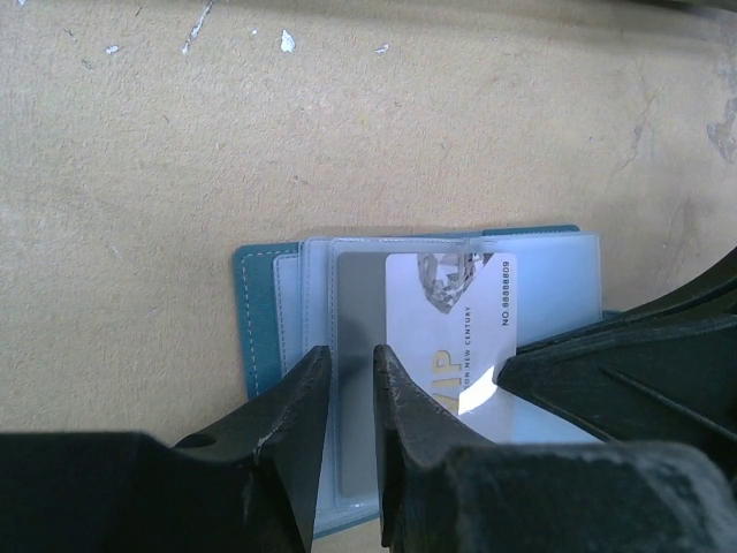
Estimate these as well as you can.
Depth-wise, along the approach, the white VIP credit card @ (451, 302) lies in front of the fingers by 1.0 inches.
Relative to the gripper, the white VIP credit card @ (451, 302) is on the right.
